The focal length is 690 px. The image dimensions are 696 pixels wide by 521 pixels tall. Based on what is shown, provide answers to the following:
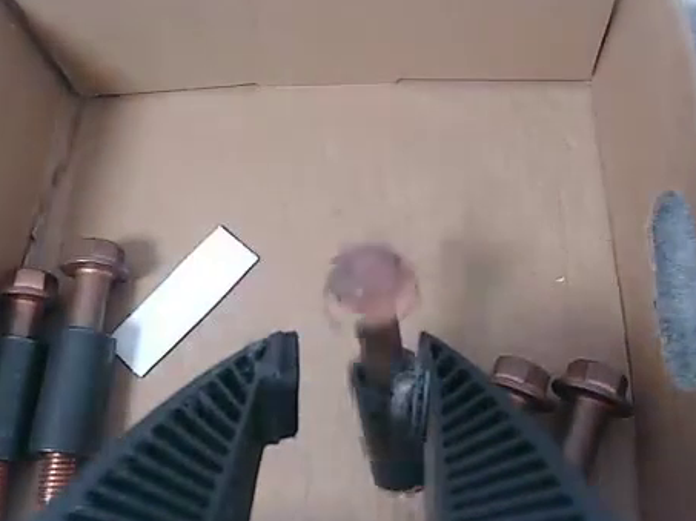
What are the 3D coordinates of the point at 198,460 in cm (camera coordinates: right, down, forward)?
(-2.1, 2.8, 10.0)

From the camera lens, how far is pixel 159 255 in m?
0.225

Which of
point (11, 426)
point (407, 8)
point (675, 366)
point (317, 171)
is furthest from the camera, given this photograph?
point (317, 171)

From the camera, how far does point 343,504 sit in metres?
0.190

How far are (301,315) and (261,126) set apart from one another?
72 millimetres

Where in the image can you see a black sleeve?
(378, 411)

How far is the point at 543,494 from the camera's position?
8.9 centimetres

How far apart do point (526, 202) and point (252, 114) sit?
10.0 cm

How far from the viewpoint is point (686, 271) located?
0.183 metres

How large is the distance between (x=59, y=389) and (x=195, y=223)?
0.219 feet

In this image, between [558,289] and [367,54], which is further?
[367,54]

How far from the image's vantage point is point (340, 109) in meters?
0.242

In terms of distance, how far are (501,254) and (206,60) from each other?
121mm

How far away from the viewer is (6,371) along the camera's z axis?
7.71 inches

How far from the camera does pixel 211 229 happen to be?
228 millimetres

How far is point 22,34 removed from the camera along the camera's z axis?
0.218 metres

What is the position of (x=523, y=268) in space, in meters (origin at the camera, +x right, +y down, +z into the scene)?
(0.054, 0.002, 0.212)

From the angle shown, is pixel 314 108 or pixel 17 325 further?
pixel 314 108
